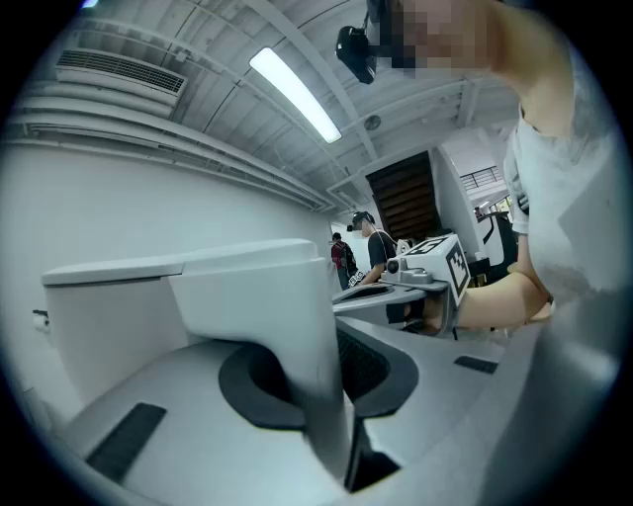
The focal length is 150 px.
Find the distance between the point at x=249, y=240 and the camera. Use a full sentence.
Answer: From the viewpoint of this photo, the point at x=249, y=240 is 1.68m away.
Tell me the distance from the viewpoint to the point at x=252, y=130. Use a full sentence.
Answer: The distance from the camera to the point at x=252, y=130 is 1.33m.
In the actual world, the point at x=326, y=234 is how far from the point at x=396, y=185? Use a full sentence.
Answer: distance from the point at x=326, y=234 to the point at x=396, y=185 is roughly 1.83m
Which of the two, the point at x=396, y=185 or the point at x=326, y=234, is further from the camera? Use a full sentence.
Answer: Of the pair the point at x=396, y=185 and the point at x=326, y=234, the one farther out is the point at x=326, y=234.
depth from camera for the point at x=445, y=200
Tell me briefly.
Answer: The point at x=445, y=200 lies at roughly 2.33m from the camera.
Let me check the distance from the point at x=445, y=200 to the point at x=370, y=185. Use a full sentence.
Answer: The point at x=445, y=200 and the point at x=370, y=185 sit about 1.58m from each other.
